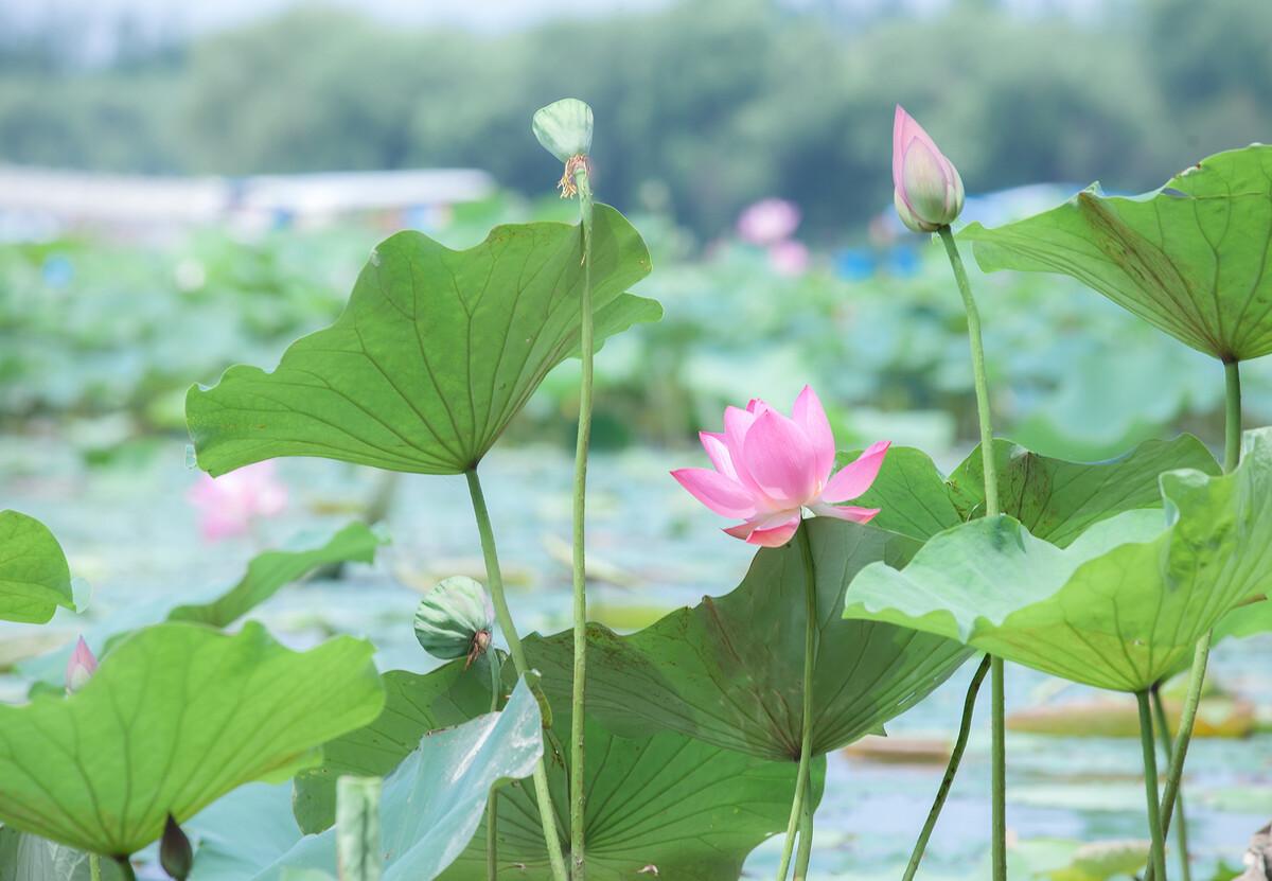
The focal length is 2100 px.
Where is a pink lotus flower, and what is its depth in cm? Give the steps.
Location: (778, 470)
Edges: (672, 473), (878, 470)
Apparent span = sqrt((878 - 672)^2 + (473 - 470)^2) = 206 px
Real span: about 17.1 cm
Distance = focal length * real span / apparent span = 2100 * 17.1 / 206 = 174.3 cm
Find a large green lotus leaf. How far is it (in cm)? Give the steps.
Location: (426, 350)
Edges: (197, 454), (643, 251)
Apparent span = sqrt((643 - 197)^2 + (454 - 251)^2) = 490 px
Real span: about 42.8 cm
Distance = focal length * real span / apparent span = 2100 * 42.8 / 490 = 183.4 cm
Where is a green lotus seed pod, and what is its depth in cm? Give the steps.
Location: (454, 619)
Edges: (441, 657), (470, 578)
Apparent span = sqrt((470 - 441)^2 + (657 - 578)^2) = 84 px
Real span: about 7.0 cm
Distance = focal length * real span / apparent span = 2100 * 7.0 / 84 = 175.0 cm
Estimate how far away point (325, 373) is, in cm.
182.6
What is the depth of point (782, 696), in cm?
185.8
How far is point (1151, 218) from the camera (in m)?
1.73
